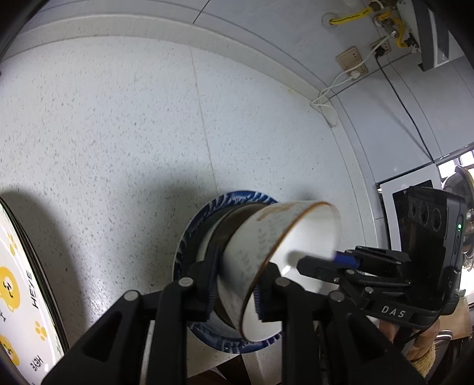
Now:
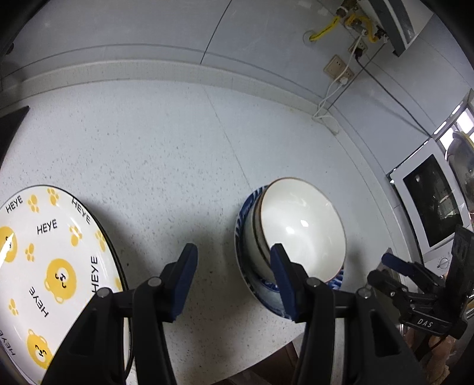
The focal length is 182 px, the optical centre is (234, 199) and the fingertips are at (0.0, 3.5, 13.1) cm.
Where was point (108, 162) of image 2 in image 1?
[54, 142]
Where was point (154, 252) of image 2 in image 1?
[93, 260]
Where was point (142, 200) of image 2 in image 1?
[83, 193]
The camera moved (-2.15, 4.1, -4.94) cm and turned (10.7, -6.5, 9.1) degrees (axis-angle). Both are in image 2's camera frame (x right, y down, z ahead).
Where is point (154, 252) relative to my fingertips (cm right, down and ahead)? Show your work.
Same point in image 1: (93, 260)
Lens distortion: too large to triangulate
Depth: about 17.1 cm
Right of the camera: about -8.3 cm
Down from the camera: about 5.5 cm
From the fingertips = (right, down, depth) - fingertips = (-8.3, 5.5, 17.1) - (0.0, 3.5, 13.1) = (-8.3, 2.0, 4.0) cm
Between the fingers? no
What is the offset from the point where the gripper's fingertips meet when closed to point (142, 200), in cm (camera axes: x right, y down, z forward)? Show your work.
Same point in image 1: (83, 193)
Lens distortion: too large to triangulate
Depth: about 19.3 cm
Right of the camera: about -10.7 cm
Down from the camera: about 0.1 cm
From the fingertips = (right, down, depth) - fingertips = (-10.7, 0.1, 19.3) - (0.0, 3.5, 13.1) = (-10.7, -3.4, 6.2) cm
Between the fingers? no
